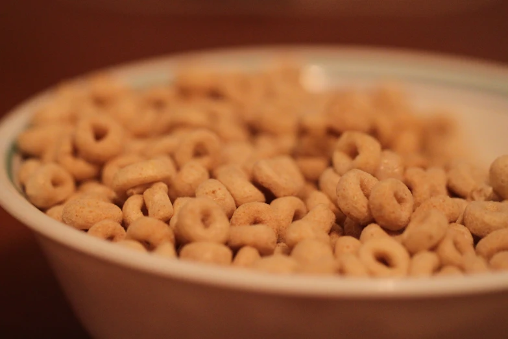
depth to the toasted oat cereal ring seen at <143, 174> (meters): 0.161
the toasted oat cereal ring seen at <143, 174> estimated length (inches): 0.5
